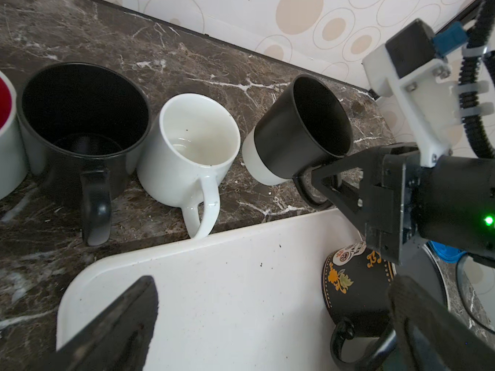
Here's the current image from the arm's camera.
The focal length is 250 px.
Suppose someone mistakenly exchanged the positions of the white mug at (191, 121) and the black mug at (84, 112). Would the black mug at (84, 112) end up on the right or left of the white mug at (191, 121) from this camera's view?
right
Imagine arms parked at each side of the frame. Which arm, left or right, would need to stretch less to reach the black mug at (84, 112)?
left
